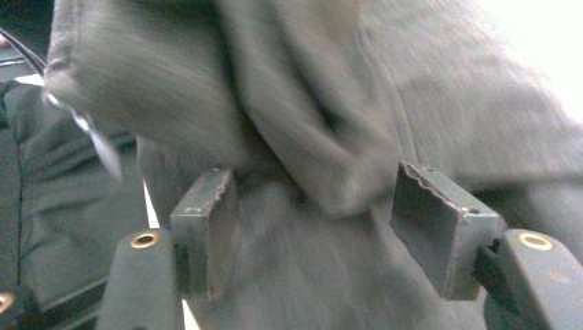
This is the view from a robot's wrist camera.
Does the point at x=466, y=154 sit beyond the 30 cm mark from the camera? no
